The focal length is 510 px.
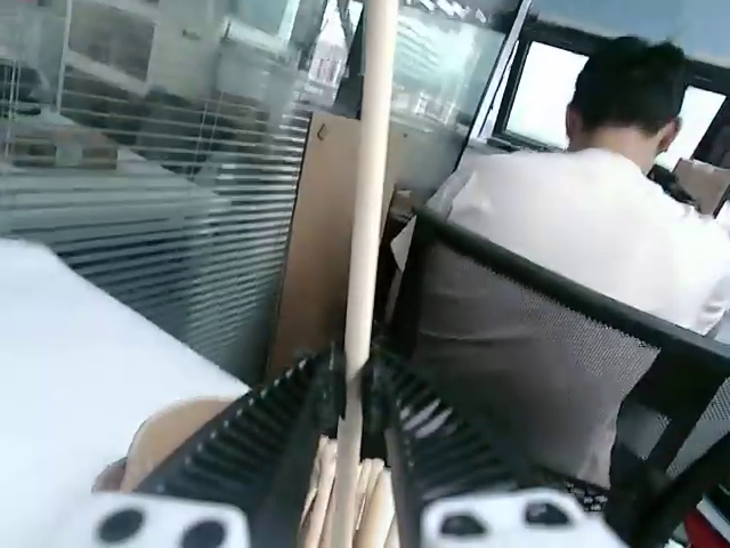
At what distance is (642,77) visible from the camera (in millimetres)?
776

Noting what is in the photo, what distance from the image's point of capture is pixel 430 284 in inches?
30.74

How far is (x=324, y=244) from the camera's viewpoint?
1.209 meters

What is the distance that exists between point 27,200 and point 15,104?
13.0 cm

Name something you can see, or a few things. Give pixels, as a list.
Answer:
- black mesh chair (513, 344)
- glass partition (138, 131)

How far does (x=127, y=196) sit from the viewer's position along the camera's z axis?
855mm

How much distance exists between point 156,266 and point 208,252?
0.114 metres

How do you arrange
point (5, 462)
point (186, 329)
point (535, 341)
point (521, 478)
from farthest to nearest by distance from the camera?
point (186, 329) > point (535, 341) > point (5, 462) > point (521, 478)

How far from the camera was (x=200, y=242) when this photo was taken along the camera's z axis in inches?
39.79

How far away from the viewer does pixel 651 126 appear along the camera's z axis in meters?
0.790

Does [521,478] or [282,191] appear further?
[282,191]

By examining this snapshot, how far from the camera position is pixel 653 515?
2.269 feet

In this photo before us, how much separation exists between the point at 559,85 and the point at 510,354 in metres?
1.796

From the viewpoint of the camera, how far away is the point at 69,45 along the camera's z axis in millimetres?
700

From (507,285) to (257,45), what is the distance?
0.639 metres

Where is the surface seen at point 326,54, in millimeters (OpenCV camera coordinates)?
(-110, -468, 1098)

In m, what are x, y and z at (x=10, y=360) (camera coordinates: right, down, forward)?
(-0.335, 0.078, 0.468)

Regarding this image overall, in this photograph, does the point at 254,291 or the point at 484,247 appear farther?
the point at 254,291
